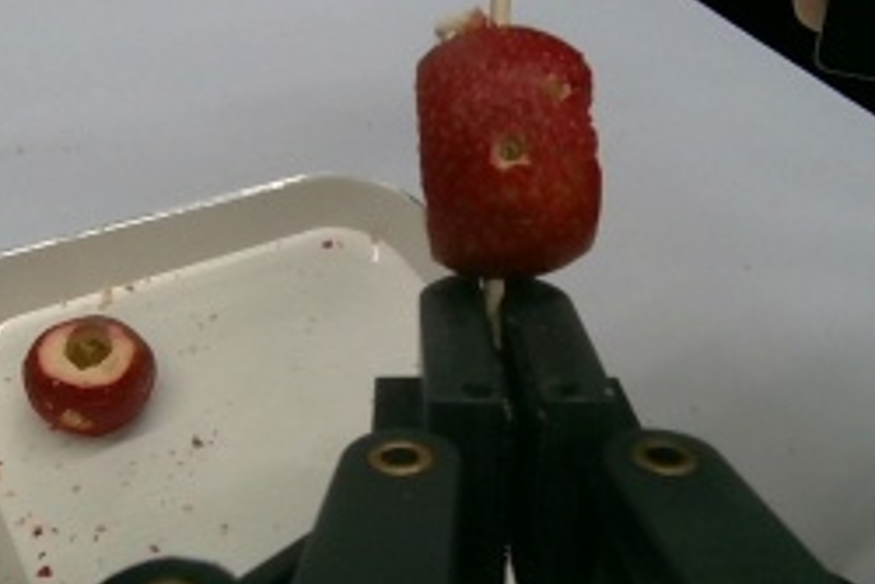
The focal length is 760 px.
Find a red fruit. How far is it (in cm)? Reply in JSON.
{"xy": [505, 82], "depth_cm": 7.4}
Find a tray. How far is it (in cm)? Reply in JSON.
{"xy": [267, 281], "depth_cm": 23.3}
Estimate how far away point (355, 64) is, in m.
0.343
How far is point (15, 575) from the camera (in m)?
0.156
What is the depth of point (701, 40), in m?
0.451
